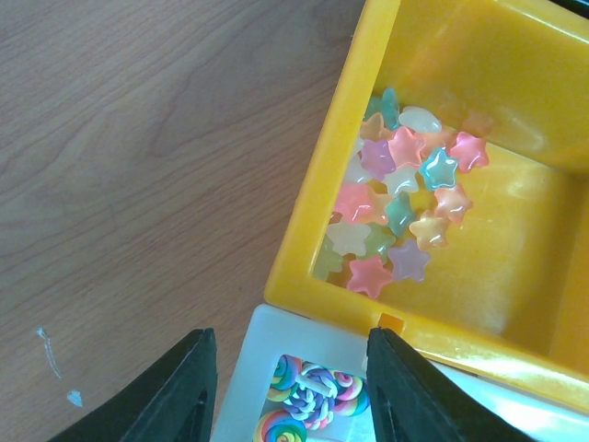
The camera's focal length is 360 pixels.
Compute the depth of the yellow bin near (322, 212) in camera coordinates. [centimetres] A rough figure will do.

around 11 centimetres

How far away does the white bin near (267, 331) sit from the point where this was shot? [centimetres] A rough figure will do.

around 10 centimetres

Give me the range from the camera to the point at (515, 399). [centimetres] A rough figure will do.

around 10 centimetres

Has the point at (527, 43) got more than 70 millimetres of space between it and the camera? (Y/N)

Y

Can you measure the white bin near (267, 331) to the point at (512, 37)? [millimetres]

around 133 millimetres

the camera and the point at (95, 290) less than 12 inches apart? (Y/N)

Y

